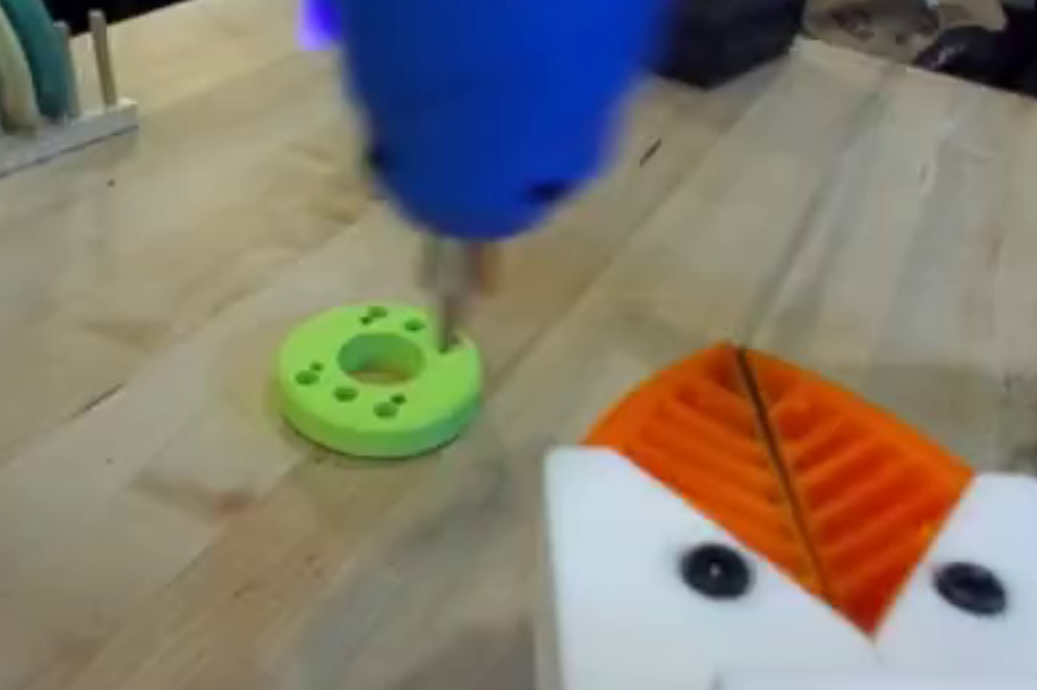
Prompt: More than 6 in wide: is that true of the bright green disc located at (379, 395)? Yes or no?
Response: no

